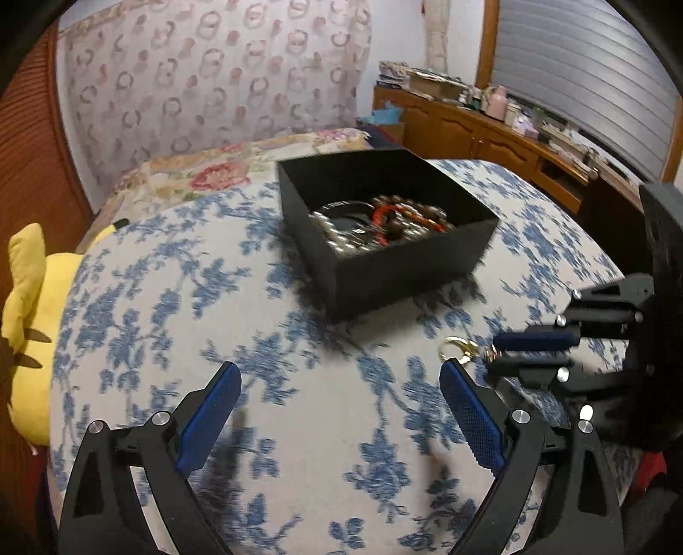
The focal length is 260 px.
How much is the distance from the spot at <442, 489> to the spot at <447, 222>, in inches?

approx. 7.6 inches

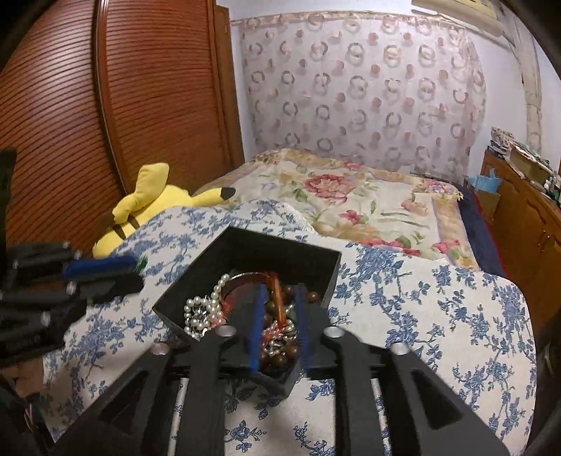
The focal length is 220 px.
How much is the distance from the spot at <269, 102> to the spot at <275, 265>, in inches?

approx. 83.0 inches

